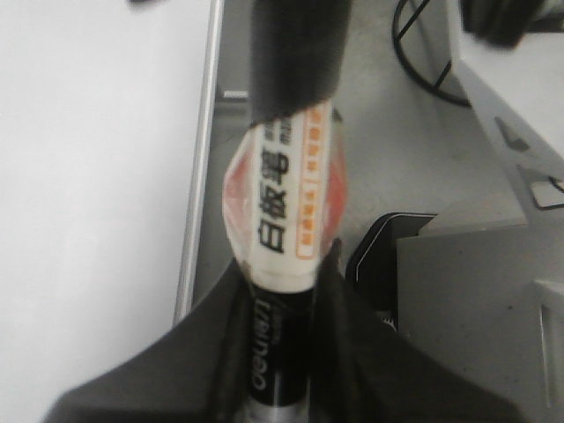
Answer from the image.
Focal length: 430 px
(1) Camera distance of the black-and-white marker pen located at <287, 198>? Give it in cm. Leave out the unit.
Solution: 8.8
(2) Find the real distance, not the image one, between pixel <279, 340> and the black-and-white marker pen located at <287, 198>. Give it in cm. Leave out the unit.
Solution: 3.5
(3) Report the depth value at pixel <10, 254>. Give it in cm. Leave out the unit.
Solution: 28.3
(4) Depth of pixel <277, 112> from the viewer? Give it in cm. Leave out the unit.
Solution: 8.3
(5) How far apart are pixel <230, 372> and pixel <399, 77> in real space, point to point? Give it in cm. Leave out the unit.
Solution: 120.4
